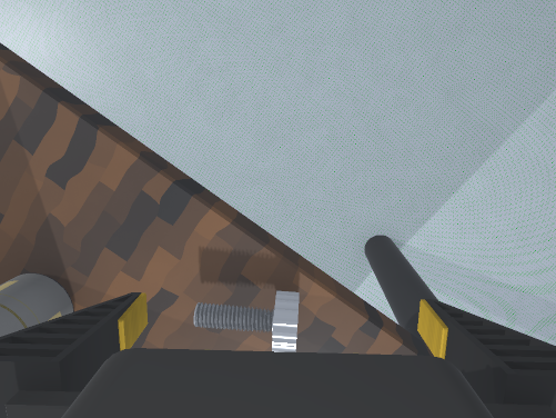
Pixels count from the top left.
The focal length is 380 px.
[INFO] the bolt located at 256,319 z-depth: 240 millimetres
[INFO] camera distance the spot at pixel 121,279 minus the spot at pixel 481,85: -756 millimetres
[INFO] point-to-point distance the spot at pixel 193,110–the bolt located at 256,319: 941 millimetres
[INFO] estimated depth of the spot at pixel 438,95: 1036 millimetres
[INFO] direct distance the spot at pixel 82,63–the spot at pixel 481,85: 1095 millimetres
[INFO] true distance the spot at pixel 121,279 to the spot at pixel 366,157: 913 millimetres
